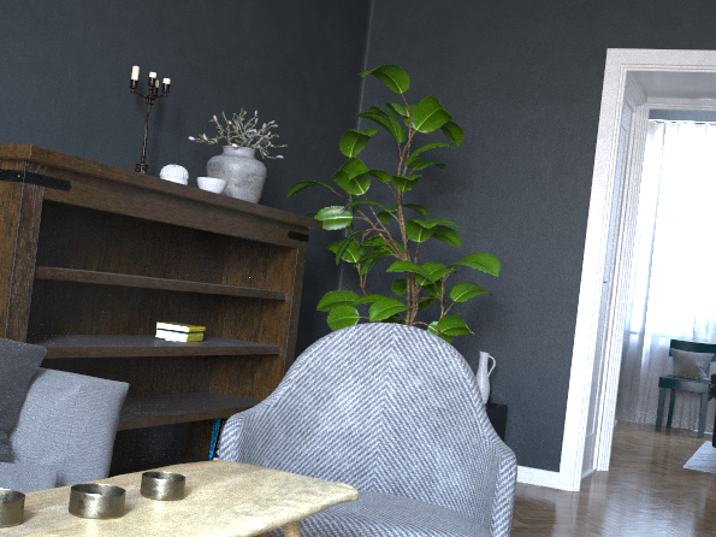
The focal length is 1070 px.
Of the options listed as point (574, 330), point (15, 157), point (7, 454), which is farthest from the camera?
point (574, 330)

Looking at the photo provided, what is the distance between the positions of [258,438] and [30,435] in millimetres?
533

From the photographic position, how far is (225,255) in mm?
4722

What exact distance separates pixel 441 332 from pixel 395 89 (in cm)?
112

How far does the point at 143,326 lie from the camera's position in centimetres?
419

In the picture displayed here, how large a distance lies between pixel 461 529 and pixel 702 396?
7.31 metres

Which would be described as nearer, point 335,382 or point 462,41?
point 335,382

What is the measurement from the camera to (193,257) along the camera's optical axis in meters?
4.48

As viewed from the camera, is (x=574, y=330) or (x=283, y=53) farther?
(x=574, y=330)

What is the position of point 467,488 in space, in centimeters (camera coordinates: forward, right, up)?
(242, 25, -50)

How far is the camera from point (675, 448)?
7.96m

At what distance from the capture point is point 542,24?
5.68 metres

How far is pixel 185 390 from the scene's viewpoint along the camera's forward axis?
4529mm

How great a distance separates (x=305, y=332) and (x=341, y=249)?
988mm

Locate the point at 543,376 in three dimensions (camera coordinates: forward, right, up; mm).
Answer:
(5557, 966, -562)

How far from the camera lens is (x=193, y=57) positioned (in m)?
4.41

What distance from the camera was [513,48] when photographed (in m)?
5.74

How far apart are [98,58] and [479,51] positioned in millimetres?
2567

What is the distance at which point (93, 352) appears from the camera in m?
3.33

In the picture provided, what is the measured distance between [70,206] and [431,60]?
9.10 ft

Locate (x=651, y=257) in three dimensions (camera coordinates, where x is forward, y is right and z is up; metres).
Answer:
(9.80, 2.70, 0.10)

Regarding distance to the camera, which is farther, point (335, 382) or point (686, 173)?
point (686, 173)

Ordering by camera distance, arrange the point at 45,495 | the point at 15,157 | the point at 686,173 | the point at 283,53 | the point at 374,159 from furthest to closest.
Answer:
the point at 686,173 → the point at 374,159 → the point at 283,53 → the point at 15,157 → the point at 45,495
